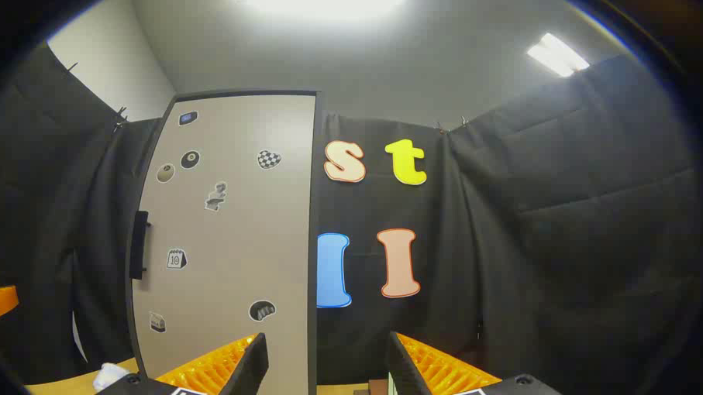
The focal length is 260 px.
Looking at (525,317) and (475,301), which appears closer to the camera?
(525,317)

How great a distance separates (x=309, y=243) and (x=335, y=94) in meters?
2.18

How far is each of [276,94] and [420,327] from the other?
1.04 m

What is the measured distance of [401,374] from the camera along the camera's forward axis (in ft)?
0.31

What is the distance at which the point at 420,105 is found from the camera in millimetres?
2295

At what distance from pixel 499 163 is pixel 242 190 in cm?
86.4

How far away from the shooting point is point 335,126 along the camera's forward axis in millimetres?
1196

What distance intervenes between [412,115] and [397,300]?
1.96 meters

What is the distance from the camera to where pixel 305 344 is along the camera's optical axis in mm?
347

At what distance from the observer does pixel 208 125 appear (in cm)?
47.0

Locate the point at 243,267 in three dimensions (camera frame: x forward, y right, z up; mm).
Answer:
(380, -185, -133)

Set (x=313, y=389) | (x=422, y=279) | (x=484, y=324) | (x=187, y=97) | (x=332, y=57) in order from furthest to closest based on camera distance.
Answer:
(x=332, y=57), (x=422, y=279), (x=484, y=324), (x=187, y=97), (x=313, y=389)

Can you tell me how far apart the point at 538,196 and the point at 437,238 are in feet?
1.54

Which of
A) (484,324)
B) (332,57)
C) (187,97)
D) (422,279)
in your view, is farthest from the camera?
(332,57)

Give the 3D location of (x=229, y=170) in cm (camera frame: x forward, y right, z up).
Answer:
(44.1, -23.6, 6.8)

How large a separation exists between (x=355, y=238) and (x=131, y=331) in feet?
2.90

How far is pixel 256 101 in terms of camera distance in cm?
52.1

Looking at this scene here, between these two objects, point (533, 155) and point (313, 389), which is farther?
point (533, 155)

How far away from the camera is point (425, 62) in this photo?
75.53 inches

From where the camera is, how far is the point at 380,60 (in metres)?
1.96

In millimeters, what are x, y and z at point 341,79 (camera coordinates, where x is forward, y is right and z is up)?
(2227, -71, 1356)

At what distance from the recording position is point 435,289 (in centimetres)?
87.5

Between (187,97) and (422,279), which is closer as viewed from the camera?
(187,97)
